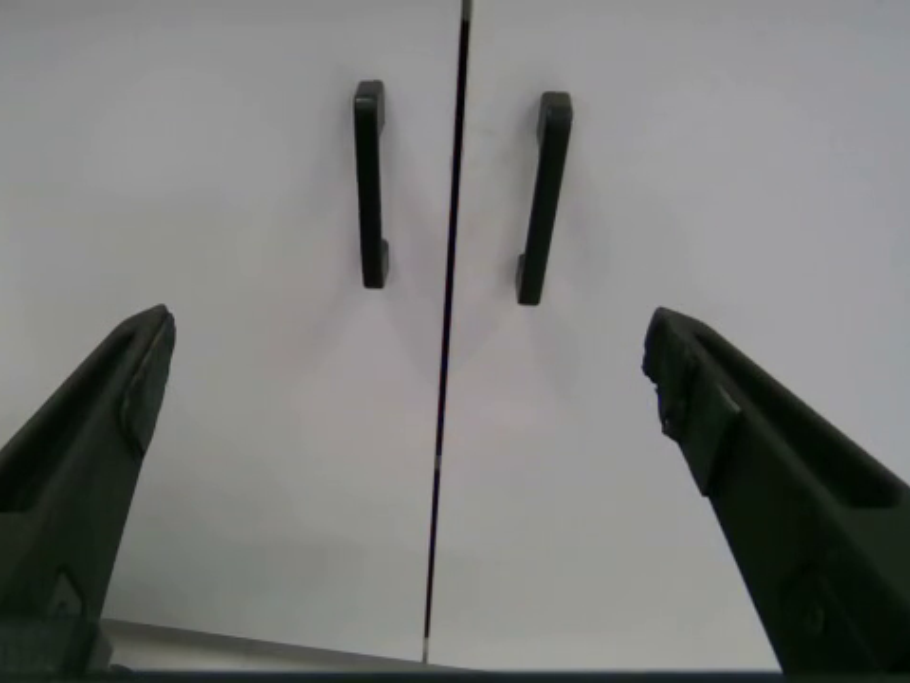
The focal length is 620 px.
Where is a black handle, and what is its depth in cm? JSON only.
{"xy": [556, 101], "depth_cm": 26.4}
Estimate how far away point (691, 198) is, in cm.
29.4
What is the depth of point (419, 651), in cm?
60.3
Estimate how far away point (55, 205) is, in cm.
34.3
